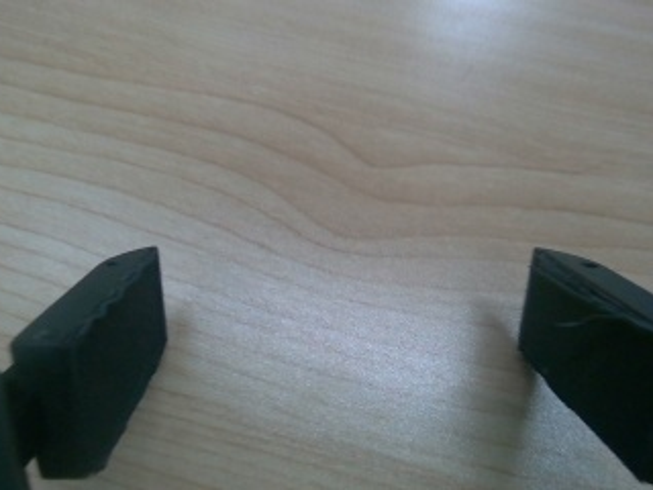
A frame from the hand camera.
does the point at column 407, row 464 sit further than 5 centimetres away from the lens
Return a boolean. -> true
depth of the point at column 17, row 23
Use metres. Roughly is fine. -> Approximately 0.15 metres.
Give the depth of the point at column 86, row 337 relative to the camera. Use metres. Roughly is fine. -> The camera is 0.06 metres from the point at column 86, row 337.
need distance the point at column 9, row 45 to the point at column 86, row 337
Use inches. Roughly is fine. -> The distance is about 5 inches.
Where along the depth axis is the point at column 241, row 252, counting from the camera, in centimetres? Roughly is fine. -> About 11 centimetres.
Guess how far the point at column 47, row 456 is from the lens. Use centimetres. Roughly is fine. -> Looks like 6 centimetres.
